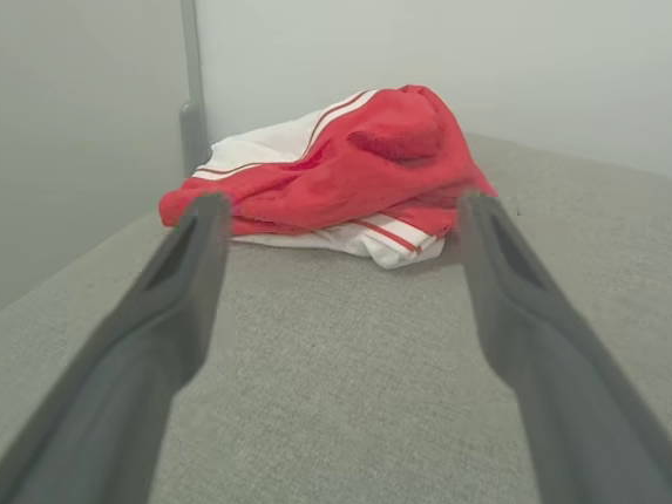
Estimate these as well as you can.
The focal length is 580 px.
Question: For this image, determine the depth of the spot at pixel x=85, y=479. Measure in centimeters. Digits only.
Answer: 6.5

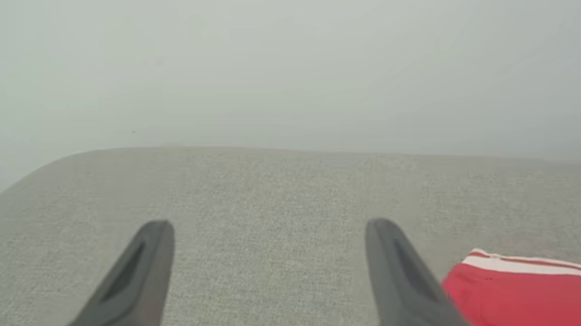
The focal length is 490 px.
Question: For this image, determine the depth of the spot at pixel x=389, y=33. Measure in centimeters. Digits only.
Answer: 60.0

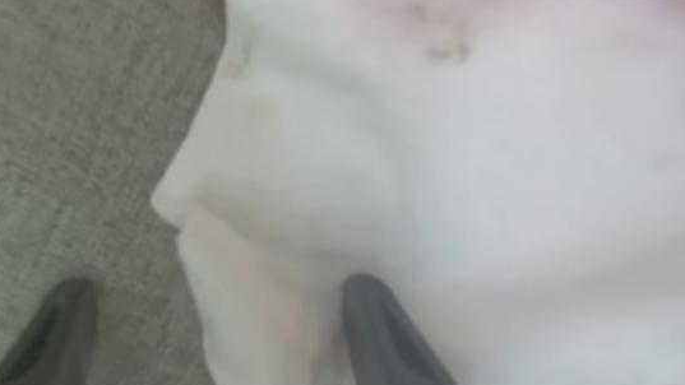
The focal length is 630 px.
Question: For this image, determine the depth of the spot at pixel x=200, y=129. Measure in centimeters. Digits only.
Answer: 9.3

